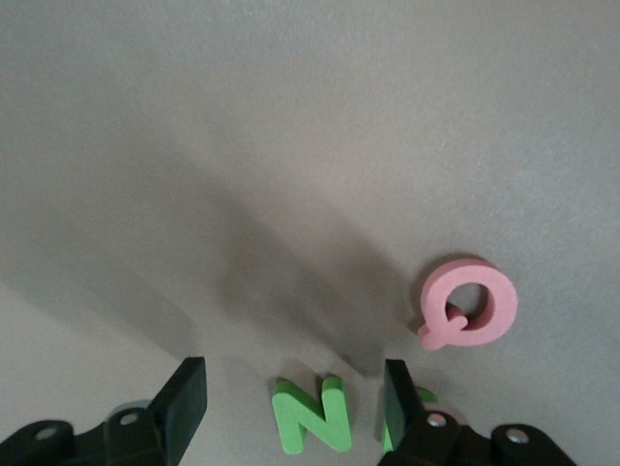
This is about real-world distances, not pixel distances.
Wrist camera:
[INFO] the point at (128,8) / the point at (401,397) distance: 5.9 in.
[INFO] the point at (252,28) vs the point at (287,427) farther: The point at (287,427).
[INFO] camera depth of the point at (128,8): 5.2 in.
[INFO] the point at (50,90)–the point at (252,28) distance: 2.9 in.
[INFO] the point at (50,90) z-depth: 5.6 in.
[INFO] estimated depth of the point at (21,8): 5.3 in.
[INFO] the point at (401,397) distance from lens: 4.9 in.
